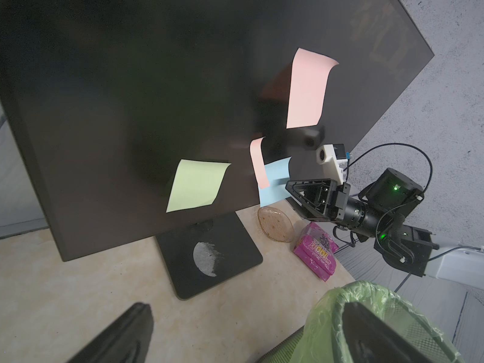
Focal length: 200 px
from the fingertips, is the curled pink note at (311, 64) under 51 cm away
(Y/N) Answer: Y
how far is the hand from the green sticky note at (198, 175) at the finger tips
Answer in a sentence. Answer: The straight-line distance between the gripper tips and the green sticky note at (198, 175) is 19.0 cm.
